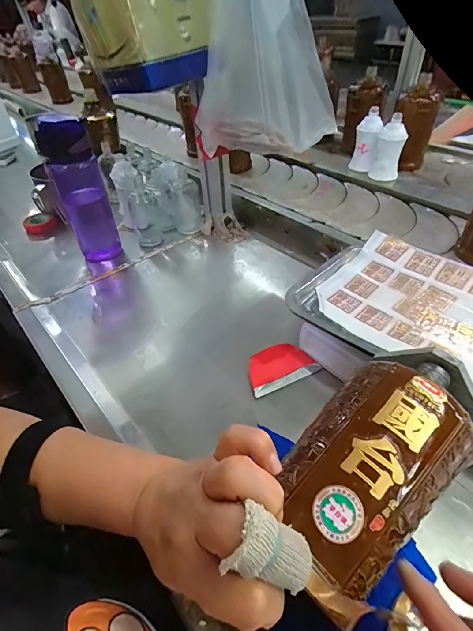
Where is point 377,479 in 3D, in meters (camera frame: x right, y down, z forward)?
(0.083, 0.097, 0.198)

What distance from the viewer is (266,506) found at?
6.64 inches

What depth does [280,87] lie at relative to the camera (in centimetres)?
46.4

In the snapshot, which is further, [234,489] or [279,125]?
[279,125]

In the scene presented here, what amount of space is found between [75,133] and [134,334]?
1.268 ft

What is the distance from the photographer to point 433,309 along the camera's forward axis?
0.426m

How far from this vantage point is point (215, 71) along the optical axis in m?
0.445

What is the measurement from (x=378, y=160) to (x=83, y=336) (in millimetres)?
716

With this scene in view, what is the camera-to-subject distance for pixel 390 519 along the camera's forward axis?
194mm

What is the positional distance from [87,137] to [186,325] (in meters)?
0.400

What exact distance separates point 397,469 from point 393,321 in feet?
0.818

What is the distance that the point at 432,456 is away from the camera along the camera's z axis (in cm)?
20.6

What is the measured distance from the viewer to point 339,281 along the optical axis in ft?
1.525

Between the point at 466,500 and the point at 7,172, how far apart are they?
1.295 meters

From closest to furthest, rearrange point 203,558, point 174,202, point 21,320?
1. point 203,558
2. point 21,320
3. point 174,202

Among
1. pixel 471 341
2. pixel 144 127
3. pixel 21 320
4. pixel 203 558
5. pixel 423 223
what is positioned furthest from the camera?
pixel 144 127

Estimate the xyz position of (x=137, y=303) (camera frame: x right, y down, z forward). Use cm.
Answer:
(-20.2, -2.5, 68.9)

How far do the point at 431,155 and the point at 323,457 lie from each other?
0.888 meters

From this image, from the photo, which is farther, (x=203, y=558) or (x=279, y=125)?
(x=279, y=125)

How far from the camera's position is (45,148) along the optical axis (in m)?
0.514

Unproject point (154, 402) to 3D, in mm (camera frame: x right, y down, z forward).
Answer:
(-191, 201, 780)

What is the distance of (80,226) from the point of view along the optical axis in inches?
23.10

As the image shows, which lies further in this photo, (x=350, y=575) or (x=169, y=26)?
(x=169, y=26)
